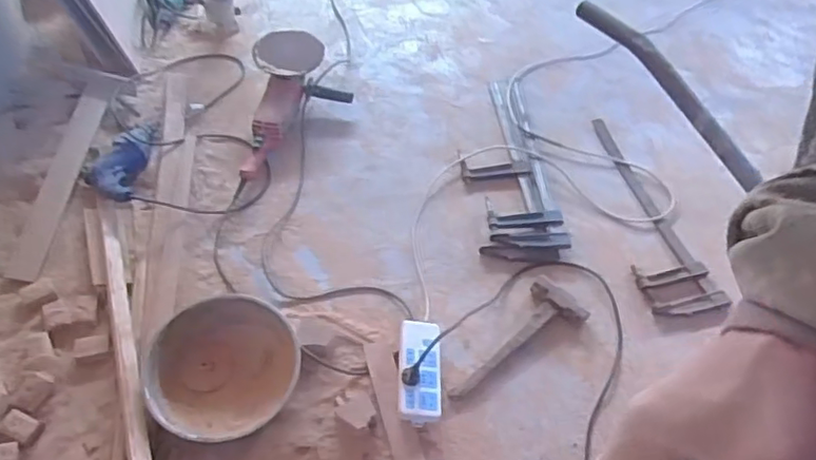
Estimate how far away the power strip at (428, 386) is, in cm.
122.3
